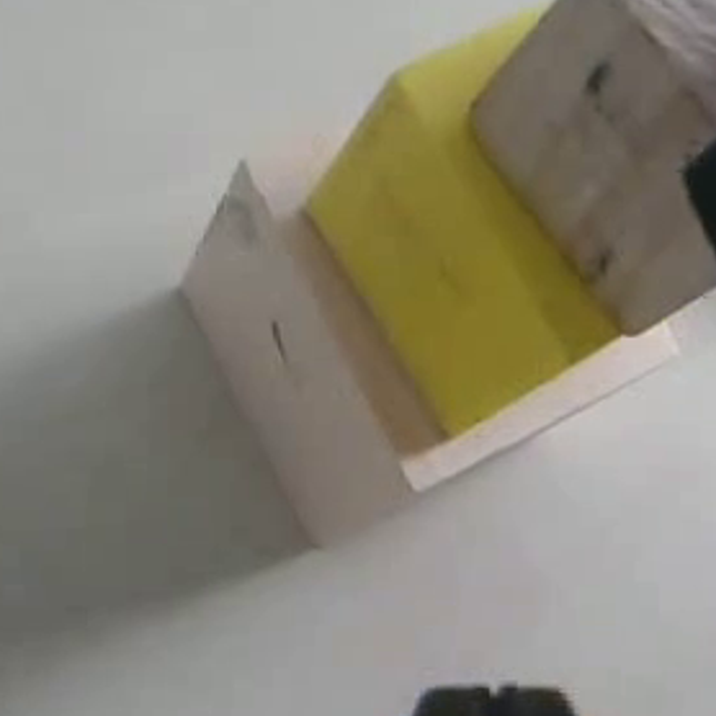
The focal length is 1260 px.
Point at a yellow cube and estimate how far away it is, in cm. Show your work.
Pixel: (482, 307)
Opposite edges: (397, 73), (573, 361)
Span in the image = sqrt((573 - 397)**2 + (361 - 73)**2) = 338 px
Physical span ~ 5.8 cm
Distance = focal length * physical span / span in the image = 1260 * 5.8 / 338 = 21.6 cm
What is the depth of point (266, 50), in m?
0.366
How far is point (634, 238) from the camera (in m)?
0.192
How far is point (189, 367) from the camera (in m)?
0.334
